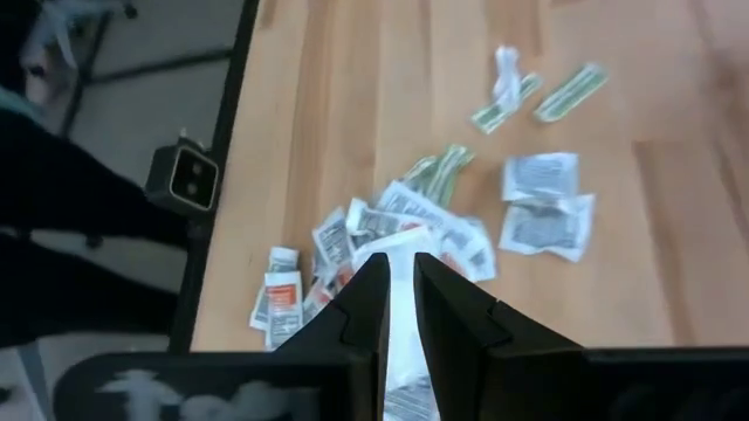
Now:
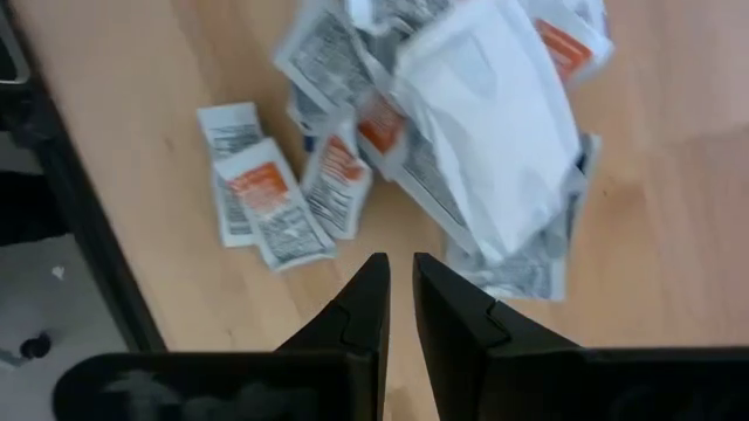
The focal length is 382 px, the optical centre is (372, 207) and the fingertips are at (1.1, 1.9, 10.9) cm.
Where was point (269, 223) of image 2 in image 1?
[277, 319]
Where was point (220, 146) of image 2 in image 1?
[274, 268]
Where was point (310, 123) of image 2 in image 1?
[318, 269]
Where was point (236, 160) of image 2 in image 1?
[277, 276]
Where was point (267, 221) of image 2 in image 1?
[276, 317]
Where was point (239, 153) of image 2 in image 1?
[280, 273]
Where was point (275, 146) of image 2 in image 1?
[299, 277]
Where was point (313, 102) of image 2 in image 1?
[322, 258]
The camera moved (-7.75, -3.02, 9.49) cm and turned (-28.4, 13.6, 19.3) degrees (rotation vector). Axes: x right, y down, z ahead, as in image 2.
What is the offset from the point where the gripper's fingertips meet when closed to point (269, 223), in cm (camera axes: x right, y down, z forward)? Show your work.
Same point in image 1: (277, 319)
Lens distortion: small
With the camera's turn undone = (277, 319) rotated by (28.4, -13.6, -19.3) degrees = (192, 172)
Disparity in x = 192 - 269 = -77 px
Pixels from centre = 192 - 372 = -180 px
Depth = (focal length * move right - pixels from centre * move ahead) / disparity = (382 * (-7.75) - (-180) * 9.49) / (-77) = (-2960.5 - (-1708.2)) / (-77) = -1252.3 / (-77) = 16.3 cm
Right of the camera = (x - centre x) * depth / focal length = (269 - 372) * 16.3 / 382 = -4.4 cm
Down from the camera = (y - centre y) * depth / focal length = (223 - 207) * 16.3 / 382 = 0.7 cm
Offset = (right, down, depth) - fingertips = (-4.4, 0.7, 16.3) - (1.1, 1.9, 10.9) = (-5.5, -1.2, 5.4) cm
Is that point where the fingertips would close? no
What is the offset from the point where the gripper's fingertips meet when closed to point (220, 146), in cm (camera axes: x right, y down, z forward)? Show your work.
Same point in image 1: (274, 268)
Lens distortion: small
With the camera's turn undone = (274, 268) rotated by (28.4, -13.6, -19.3) degrees = (161, 123)
Disparity in x = 161 - 220 = -59 px
Pixels from centre = 161 - 372 = -211 px
Depth = (focal length * move right - pixels from centre * move ahead) / disparity = (382 * (-7.75) - (-211) * 9.49) / (-59) = (-2960.5 - (-2002.39)) / (-59) = -958.11 / (-59) = 16.2 cm
Right of the camera = (x - centre x) * depth / focal length = (220 - 372) * 16.2 / 382 = -6.4 cm
Down from the camera = (y - centre y) * depth / focal length = (146 - 207) * 16.2 / 382 = -2.6 cm
Offset = (right, down, depth) - fingertips = (-6.4, -2.6, 16.2) - (1.1, 1.9, 10.9) = (-7.5, -4.5, 5.3) cm
Is that point where the fingertips would close? no
